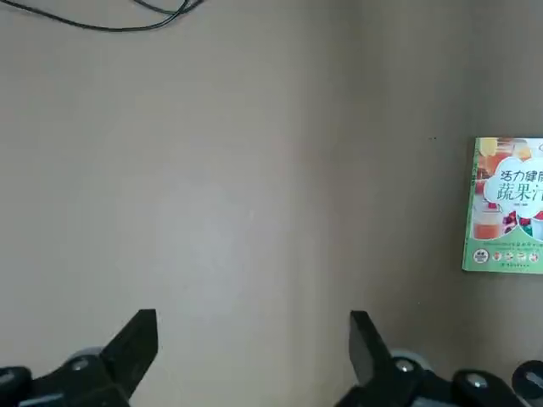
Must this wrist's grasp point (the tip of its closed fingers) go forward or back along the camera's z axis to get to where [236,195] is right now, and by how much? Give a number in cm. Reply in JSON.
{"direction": "forward", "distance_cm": 43.0}

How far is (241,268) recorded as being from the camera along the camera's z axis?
1.989ft

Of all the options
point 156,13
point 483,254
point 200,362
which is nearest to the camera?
point 156,13

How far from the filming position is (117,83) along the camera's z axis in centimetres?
55.9

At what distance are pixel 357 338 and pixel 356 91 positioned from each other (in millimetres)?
516

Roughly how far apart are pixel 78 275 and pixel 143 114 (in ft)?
1.06

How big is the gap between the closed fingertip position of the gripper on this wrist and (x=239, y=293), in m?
0.47

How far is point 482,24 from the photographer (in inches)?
21.46

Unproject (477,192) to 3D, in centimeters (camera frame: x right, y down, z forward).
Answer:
(36.1, -2.9, 57.7)

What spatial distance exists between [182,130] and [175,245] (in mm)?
207

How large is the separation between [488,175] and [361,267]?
275 mm

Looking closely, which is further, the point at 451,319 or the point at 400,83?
the point at 451,319

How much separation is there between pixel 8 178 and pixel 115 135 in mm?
212

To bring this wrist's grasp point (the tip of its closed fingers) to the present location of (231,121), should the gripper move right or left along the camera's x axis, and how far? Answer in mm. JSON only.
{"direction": "left", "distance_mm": 64}

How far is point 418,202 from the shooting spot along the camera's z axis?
0.59 m

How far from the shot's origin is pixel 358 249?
60.1 cm

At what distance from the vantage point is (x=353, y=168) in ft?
1.90

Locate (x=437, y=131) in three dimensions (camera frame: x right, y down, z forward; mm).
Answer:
(287, -135, 571)

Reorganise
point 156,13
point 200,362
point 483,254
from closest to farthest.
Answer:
point 156,13 < point 483,254 < point 200,362

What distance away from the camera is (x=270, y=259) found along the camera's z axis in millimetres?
604

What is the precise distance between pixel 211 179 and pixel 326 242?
0.23 meters

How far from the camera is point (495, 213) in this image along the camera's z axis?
0.58m

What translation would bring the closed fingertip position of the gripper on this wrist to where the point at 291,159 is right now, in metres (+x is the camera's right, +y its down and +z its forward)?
(0.041, -0.135, 0.422)

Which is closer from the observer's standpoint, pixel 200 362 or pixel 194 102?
pixel 194 102

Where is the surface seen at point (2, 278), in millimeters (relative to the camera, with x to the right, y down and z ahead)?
(-503, 131, 608)

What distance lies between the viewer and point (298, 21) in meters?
0.55
